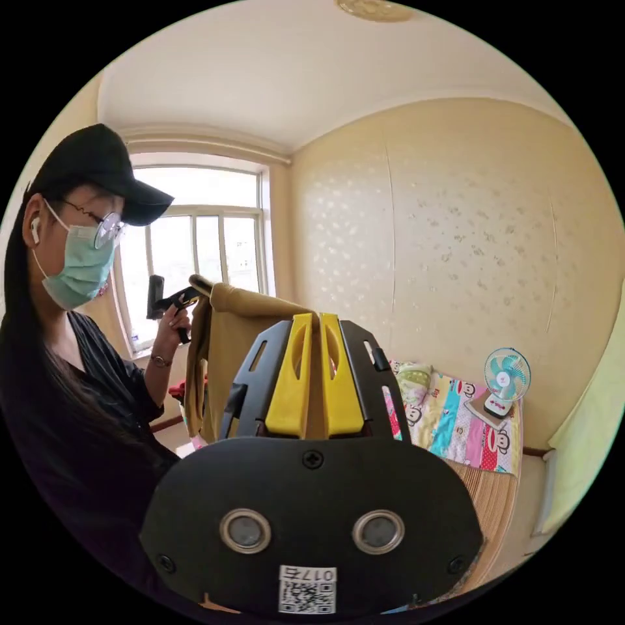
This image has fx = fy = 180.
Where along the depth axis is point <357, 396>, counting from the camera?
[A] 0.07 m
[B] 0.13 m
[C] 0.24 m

[A] 0.07 m

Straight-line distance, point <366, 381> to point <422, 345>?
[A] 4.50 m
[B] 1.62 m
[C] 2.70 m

[B] 1.62 m

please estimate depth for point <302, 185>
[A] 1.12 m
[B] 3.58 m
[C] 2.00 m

[C] 2.00 m

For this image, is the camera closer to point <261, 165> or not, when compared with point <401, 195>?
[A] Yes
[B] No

[B] No

